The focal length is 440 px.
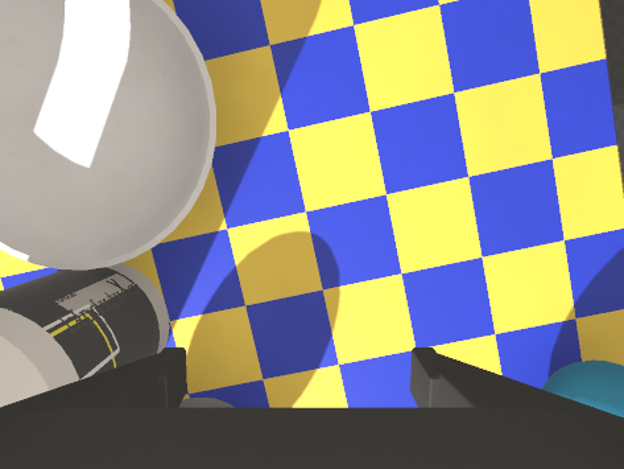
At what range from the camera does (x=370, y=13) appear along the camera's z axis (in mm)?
216

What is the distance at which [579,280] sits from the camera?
23.0 cm

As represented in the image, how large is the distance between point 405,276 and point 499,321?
0.055 meters

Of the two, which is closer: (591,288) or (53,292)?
(53,292)

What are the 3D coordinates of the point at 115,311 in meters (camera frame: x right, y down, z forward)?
(-0.084, 0.033, 0.185)

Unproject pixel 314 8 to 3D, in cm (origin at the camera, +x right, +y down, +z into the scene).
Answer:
(0.1, -11.0, 21.6)

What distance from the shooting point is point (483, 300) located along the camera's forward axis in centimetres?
23.2

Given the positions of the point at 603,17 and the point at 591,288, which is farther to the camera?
the point at 603,17

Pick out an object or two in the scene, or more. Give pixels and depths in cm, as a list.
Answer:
- bottle [58,333]: 14.8 cm
- bowl [81,122]: 21.9 cm

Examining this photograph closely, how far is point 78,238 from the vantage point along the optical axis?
0.214m

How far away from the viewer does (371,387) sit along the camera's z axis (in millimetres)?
238

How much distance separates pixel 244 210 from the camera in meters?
0.227

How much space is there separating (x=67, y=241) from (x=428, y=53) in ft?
0.655

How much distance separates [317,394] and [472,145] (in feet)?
0.505

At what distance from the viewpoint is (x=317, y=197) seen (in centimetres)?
22.6

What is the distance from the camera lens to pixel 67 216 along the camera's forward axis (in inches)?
8.64

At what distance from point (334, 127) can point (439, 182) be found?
0.061 meters
